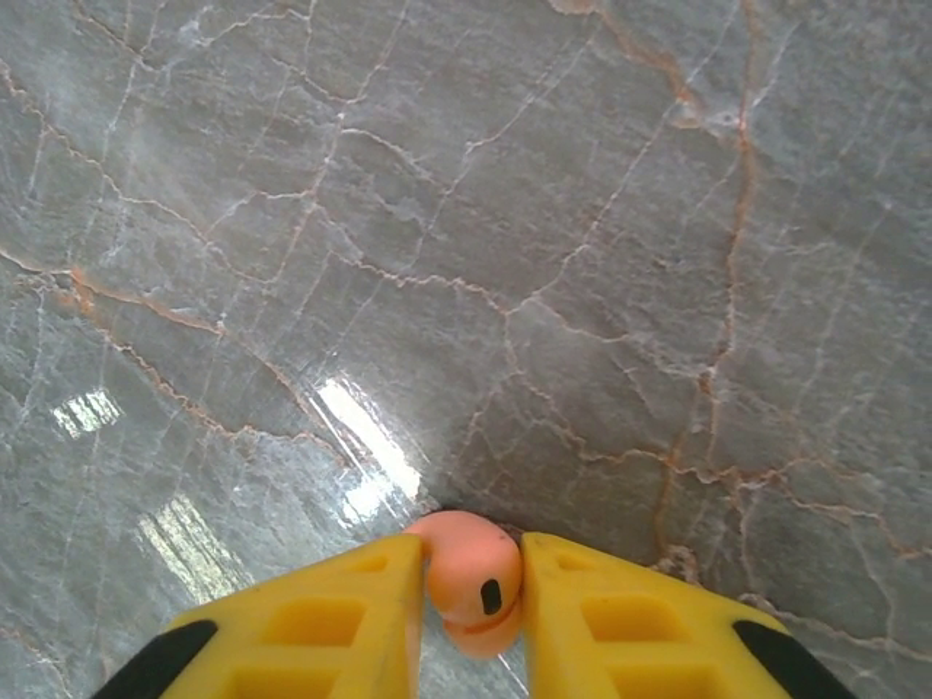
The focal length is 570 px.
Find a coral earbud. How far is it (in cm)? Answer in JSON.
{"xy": [474, 568], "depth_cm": 8.2}
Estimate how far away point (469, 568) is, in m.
0.082
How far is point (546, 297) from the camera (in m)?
0.089
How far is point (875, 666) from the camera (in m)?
0.081
